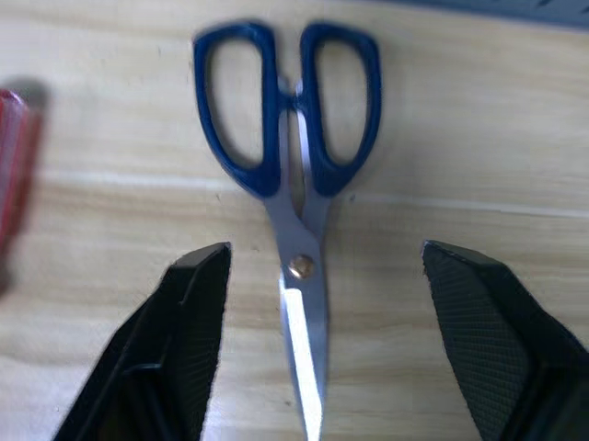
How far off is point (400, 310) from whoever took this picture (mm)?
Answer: About 156 mm
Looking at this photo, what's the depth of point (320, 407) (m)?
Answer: About 0.146 m
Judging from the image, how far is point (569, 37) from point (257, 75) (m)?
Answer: About 0.172 m
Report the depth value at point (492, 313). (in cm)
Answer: About 6.9 cm
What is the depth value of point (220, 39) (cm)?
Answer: About 16.8 cm
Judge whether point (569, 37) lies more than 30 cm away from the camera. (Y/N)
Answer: N
